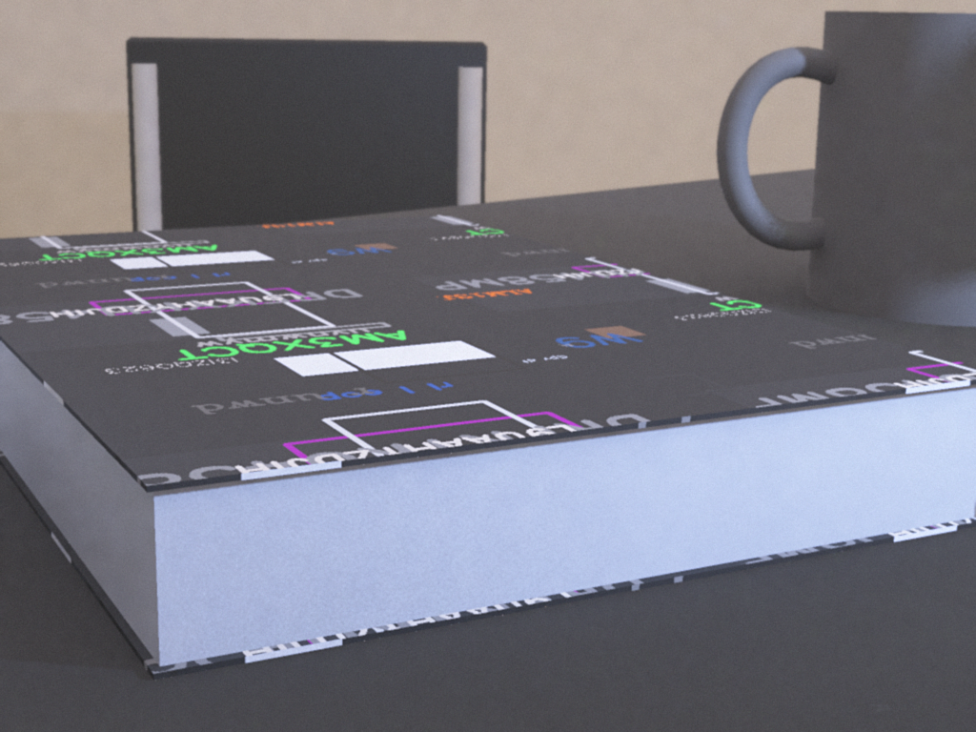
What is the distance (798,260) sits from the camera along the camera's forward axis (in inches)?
23.56

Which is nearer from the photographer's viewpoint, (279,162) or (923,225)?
(923,225)

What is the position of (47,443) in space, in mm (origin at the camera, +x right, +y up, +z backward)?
(-81, -14, -281)

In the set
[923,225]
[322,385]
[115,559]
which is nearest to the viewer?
[115,559]

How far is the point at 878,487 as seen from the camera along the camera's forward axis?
280 millimetres

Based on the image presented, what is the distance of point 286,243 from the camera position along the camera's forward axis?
0.429 metres

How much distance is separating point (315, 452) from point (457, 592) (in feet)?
0.110

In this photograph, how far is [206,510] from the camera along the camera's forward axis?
220 mm

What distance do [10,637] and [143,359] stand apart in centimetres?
6.9

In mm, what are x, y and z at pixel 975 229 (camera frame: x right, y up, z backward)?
(149, 42, -471)

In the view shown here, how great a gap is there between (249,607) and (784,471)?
0.099 meters

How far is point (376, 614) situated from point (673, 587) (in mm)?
53

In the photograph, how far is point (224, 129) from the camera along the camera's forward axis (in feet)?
5.913

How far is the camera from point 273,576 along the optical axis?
0.227 metres

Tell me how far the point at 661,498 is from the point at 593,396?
22 mm

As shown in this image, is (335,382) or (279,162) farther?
(279,162)

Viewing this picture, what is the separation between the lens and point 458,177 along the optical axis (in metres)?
1.850

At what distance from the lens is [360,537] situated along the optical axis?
23.2cm

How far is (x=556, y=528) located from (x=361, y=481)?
36 mm

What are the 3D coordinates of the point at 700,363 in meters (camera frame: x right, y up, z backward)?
(0.040, 0.000, -0.292)

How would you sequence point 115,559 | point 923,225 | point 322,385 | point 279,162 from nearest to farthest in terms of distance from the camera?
point 115,559
point 322,385
point 923,225
point 279,162

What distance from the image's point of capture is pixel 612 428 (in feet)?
0.812

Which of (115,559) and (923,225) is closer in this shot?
(115,559)
